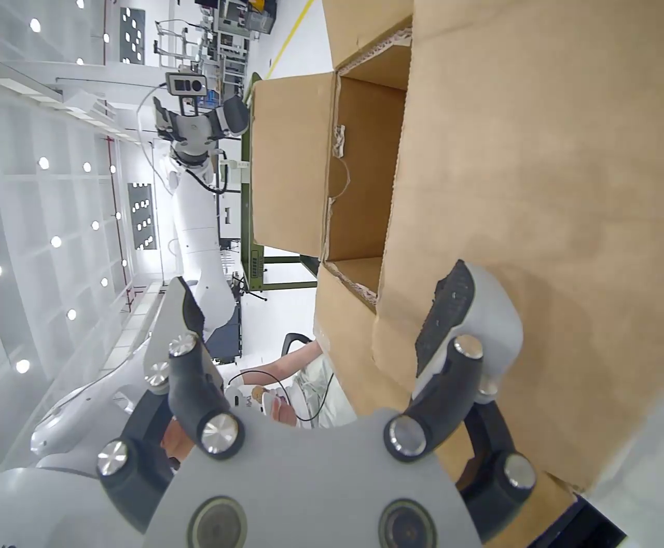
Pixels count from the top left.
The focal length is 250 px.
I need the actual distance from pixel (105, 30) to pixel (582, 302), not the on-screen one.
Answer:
781.9 cm.
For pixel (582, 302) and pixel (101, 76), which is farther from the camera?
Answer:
Pixel (101, 76).
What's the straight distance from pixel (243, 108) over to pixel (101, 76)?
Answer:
614.7 cm.
